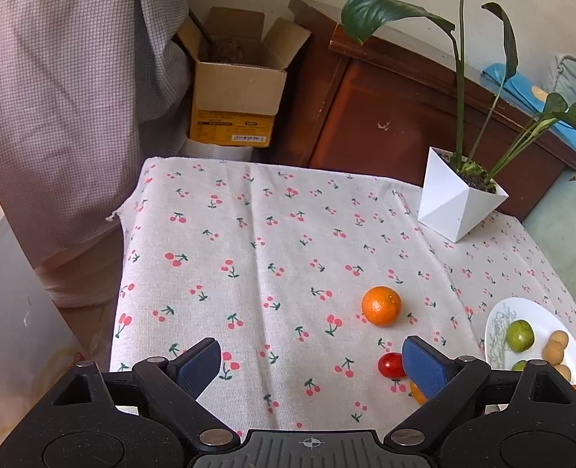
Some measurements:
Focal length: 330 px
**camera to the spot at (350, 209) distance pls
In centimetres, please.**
35.7 centimetres

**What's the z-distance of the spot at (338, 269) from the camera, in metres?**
0.282 metres

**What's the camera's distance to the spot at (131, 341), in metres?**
0.183 metres

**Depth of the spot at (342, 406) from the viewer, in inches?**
7.5 inches

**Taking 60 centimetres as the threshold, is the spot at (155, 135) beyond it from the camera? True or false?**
false

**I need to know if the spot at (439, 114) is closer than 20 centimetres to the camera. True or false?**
false

